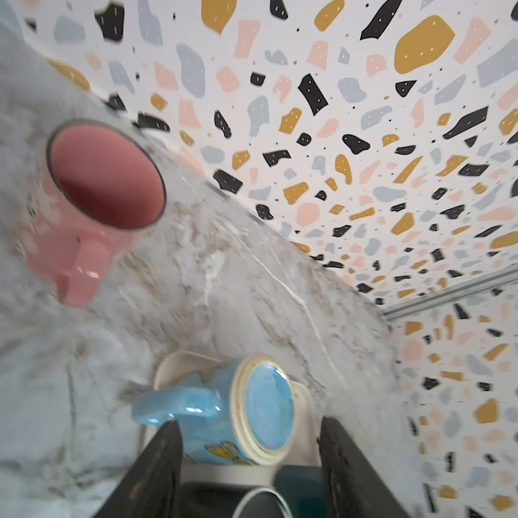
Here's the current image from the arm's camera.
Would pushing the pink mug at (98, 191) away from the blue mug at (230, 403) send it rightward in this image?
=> no
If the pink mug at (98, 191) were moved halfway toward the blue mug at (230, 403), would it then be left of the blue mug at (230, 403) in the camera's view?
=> yes
